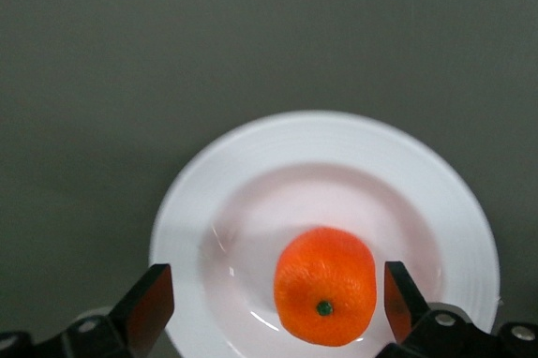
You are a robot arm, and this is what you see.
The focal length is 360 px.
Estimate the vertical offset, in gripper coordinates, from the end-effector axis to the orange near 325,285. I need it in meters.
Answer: It's 0.021 meters down.
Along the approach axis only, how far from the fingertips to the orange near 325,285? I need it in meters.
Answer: About 0.045 meters along the axis.
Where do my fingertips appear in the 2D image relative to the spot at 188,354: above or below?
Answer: The fingertips appear above the spot at 188,354 in the 2D image.
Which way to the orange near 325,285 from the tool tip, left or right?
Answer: From what I can see, right.
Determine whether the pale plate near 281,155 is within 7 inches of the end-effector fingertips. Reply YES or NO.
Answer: YES
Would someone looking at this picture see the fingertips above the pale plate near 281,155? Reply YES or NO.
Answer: NO.
